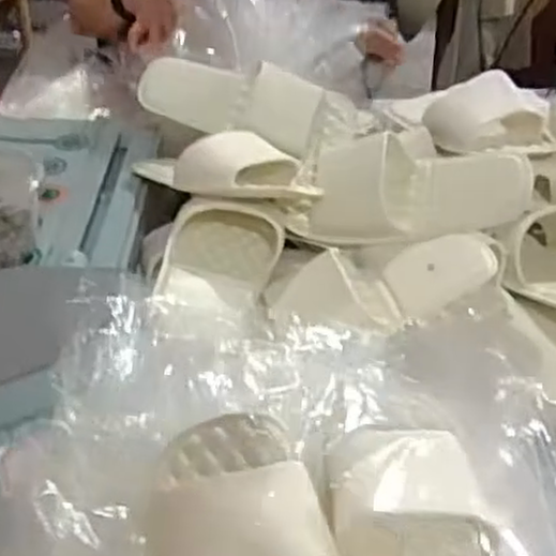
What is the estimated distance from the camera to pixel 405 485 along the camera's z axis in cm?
48.7

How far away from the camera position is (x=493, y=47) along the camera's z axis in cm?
144.9

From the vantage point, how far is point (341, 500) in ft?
1.591

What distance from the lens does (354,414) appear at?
532mm

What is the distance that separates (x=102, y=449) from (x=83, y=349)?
0.062 metres

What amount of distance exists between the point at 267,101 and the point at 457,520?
0.445 meters

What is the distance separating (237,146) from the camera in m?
0.726

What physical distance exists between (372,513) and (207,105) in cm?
48.8

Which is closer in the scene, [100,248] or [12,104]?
[100,248]

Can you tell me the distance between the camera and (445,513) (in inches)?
18.74

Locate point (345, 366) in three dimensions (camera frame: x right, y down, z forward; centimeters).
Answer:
(4.6, 6.0, 56.1)

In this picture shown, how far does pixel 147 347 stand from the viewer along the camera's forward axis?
521 mm

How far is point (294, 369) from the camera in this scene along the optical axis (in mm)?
549

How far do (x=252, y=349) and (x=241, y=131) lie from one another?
0.894ft

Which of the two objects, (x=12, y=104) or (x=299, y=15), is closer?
(x=299, y=15)

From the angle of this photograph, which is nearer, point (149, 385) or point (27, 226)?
point (149, 385)

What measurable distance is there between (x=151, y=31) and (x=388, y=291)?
20.52 inches

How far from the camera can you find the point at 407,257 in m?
0.683

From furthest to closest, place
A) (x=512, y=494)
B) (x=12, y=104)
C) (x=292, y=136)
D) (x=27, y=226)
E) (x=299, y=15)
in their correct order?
(x=12, y=104) > (x=299, y=15) > (x=292, y=136) > (x=27, y=226) > (x=512, y=494)

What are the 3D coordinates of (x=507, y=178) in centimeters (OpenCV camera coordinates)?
(19.4, -8.5, 68.5)

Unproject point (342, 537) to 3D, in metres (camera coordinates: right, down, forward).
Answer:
(0.037, 0.148, 0.475)

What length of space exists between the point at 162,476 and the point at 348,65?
0.587 m

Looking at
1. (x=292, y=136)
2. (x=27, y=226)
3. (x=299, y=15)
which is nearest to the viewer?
(x=27, y=226)
